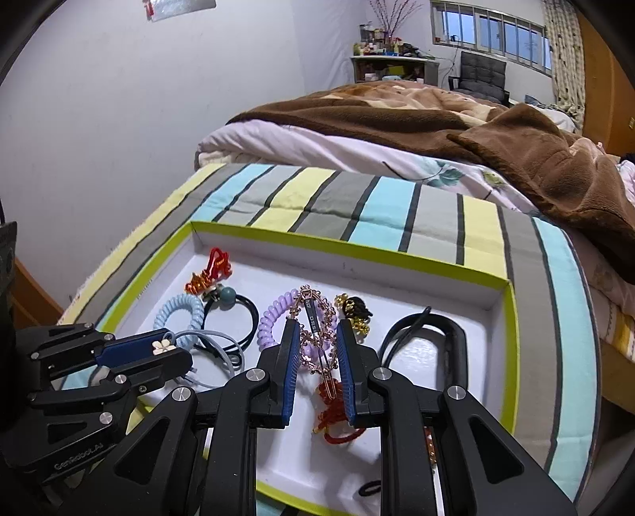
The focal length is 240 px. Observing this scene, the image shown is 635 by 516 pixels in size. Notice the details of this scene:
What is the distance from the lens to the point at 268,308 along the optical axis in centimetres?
16.5

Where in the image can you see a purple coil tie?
(275,314)

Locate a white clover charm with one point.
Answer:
[162,346]

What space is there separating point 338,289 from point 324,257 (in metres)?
0.026

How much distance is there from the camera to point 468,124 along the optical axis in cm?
47.4

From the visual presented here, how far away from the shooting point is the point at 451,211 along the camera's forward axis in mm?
222

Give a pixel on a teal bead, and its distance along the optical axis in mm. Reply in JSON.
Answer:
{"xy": [229, 296], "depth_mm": 176}

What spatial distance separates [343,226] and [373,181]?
90 millimetres

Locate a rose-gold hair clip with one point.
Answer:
(317, 325)

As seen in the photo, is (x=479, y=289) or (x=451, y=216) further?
(x=451, y=216)

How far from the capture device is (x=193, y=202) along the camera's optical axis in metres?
0.307

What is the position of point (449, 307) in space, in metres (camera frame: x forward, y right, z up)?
(0.154, 0.095, -0.029)

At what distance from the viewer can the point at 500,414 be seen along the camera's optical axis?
0.276ft

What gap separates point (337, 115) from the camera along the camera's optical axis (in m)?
0.545

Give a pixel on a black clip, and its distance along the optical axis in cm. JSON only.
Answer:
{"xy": [457, 348], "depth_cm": 11.8}

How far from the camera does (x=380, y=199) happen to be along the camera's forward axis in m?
0.244

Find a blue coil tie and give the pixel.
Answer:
(181,313)

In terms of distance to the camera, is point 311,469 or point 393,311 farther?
point 393,311

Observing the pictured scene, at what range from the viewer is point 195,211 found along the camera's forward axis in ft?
0.948

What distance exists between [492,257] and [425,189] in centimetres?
11.4

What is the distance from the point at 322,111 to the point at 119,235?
1.133m

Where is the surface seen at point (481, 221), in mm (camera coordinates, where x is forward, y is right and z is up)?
(210, 173, 47)

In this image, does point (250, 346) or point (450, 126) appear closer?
point (250, 346)
